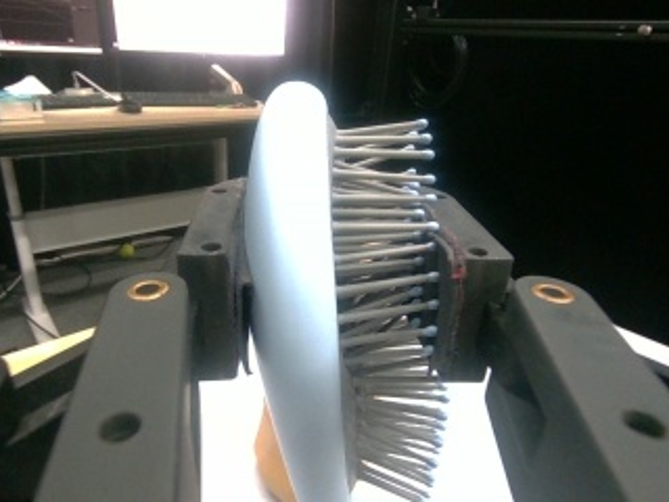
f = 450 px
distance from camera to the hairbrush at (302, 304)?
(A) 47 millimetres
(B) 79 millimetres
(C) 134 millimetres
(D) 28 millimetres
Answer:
B
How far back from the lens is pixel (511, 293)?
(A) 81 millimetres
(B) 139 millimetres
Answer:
A
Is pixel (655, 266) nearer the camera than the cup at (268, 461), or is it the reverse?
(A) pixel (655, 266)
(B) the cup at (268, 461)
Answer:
B
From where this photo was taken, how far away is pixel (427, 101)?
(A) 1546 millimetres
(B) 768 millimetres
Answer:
A
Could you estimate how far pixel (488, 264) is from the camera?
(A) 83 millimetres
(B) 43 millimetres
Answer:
A
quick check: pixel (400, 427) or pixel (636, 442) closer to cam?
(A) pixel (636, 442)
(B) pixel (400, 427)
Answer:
A
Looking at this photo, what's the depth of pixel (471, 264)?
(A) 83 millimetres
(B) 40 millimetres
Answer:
A
